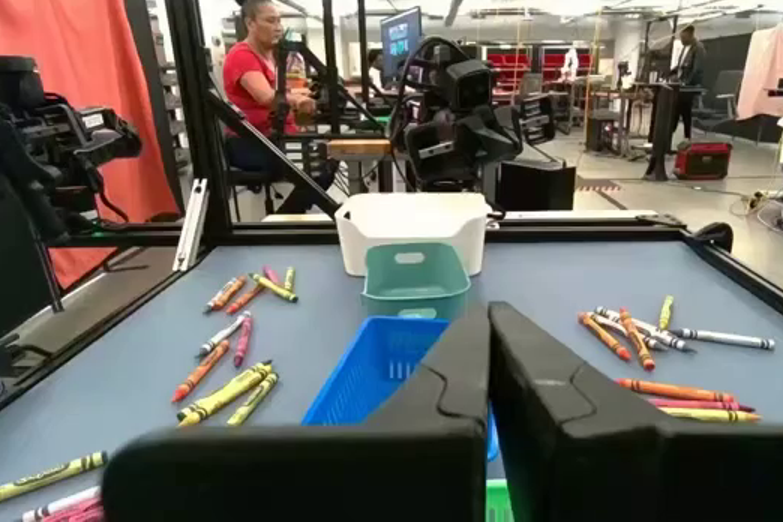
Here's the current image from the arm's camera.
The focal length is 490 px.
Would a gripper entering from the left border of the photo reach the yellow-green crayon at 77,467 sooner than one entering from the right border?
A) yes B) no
A
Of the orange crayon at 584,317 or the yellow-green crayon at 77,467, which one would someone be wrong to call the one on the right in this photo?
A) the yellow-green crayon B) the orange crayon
A
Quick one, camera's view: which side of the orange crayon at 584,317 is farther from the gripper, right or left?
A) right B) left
A
